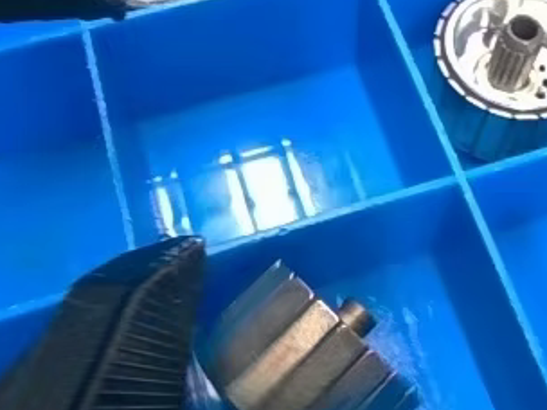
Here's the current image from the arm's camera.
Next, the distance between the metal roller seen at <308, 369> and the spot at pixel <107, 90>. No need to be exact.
The Euclidean distance from the metal roller seen at <308, 369> to the spot at pixel <107, 90> measures 7 cm.

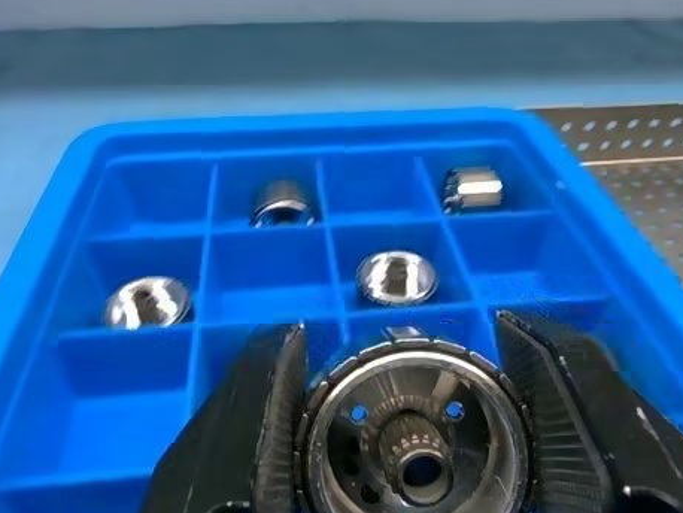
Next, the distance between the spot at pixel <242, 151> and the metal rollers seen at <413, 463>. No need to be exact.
The Euclidean distance from the spot at pixel <242, 151> to the metal rollers seen at <413, 463> measures 22 cm.

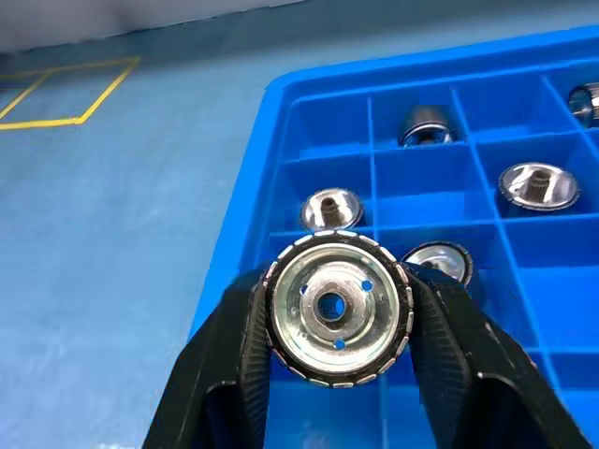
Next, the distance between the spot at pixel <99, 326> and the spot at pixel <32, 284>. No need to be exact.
The Euclidean distance from the spot at pixel <99, 326> to the spot at pixel <32, 284> measures 7 cm.

